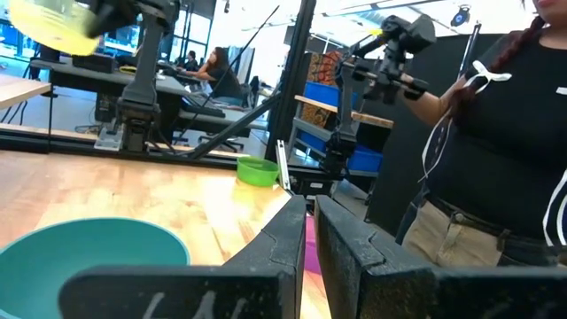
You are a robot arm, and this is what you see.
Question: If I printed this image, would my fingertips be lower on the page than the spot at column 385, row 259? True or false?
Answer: False.

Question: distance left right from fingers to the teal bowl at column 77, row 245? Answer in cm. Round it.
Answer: 23 centimeters left.

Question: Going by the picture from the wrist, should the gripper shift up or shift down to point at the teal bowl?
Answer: Down.

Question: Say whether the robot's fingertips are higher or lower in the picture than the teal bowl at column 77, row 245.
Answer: Higher.

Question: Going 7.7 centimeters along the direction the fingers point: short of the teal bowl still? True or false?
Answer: True.

